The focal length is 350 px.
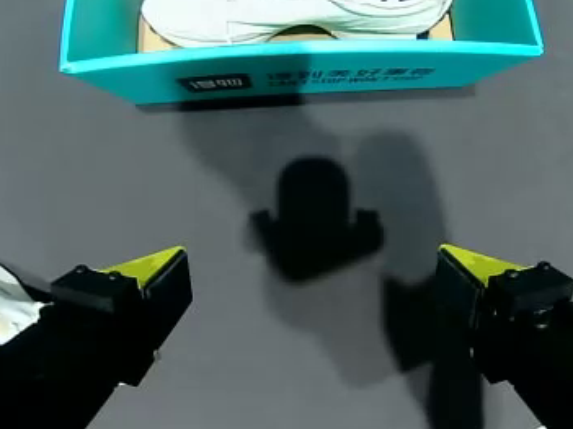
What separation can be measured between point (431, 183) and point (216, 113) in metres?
0.236

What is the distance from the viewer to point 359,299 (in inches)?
14.32

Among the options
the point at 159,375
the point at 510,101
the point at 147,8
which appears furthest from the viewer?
the point at 159,375

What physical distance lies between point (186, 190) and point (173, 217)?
0.108 feet

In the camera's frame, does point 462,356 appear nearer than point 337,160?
No

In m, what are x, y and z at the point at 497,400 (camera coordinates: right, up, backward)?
(0.298, -0.307, -0.400)

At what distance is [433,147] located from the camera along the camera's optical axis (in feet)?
1.115

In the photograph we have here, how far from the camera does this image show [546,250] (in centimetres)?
36.4

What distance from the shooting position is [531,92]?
0.332 m

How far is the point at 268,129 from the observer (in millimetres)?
335

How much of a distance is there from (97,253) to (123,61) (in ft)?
0.800

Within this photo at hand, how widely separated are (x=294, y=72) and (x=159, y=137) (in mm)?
171

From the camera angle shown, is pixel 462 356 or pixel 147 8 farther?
pixel 462 356

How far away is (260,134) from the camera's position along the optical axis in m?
0.335

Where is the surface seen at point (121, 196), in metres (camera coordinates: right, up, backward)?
(-0.177, 0.011, -0.344)

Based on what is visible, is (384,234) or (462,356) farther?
(462,356)

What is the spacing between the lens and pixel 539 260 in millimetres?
366

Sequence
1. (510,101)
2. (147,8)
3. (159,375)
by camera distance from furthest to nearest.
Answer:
1. (159,375)
2. (510,101)
3. (147,8)

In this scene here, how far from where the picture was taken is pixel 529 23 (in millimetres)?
189

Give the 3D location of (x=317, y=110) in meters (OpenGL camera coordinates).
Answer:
(0.031, 0.104, -0.332)

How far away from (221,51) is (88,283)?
0.163 meters

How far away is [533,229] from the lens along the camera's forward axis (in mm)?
358

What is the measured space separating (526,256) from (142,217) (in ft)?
1.489
